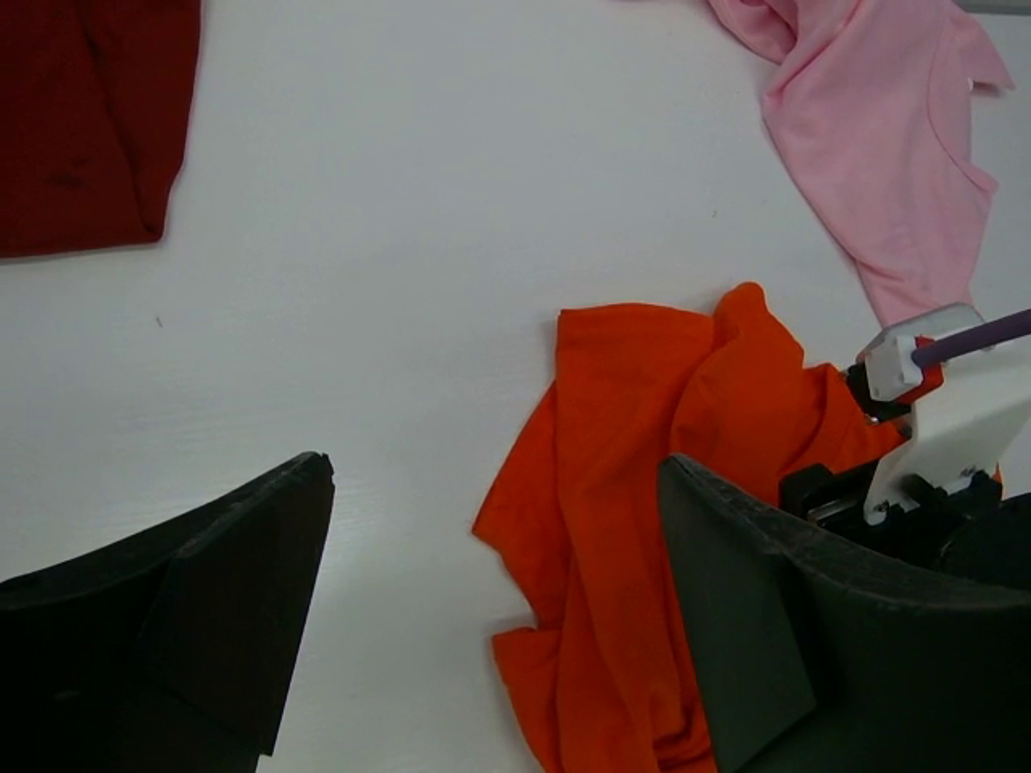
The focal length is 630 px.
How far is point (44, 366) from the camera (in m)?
0.329
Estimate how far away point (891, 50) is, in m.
0.469
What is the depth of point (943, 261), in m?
0.474
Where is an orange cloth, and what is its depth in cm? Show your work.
Location: (656, 382)
Opposite edges: (527, 739), (766, 312)
Size in pixels = sqrt((766 - 527)**2 + (739 - 312)**2) = 489 px
Real size ~ 29.6 cm
Distance from the camera = focal length * real size / size in pixels = 630 * 29.6 / 489 = 38.1 cm
